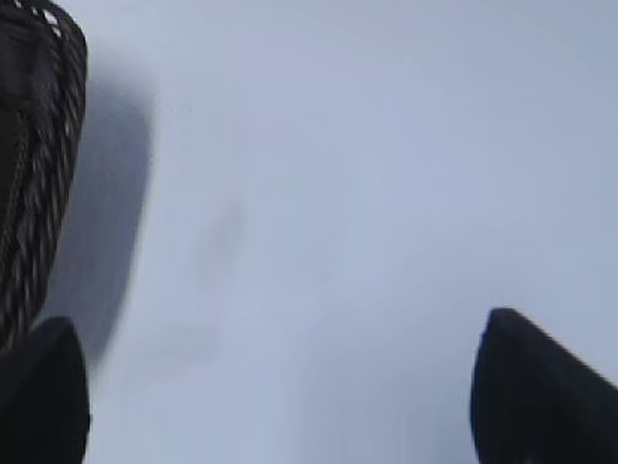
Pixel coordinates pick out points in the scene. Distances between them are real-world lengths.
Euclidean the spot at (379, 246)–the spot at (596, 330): 13.8 cm
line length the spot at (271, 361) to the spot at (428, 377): 9.1 cm
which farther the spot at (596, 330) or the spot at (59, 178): The spot at (596, 330)
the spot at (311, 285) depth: 42.1 cm
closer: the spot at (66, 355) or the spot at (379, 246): The spot at (66, 355)
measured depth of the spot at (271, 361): 41.4 cm
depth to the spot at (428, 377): 42.5 cm
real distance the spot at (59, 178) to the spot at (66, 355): 23.5 cm
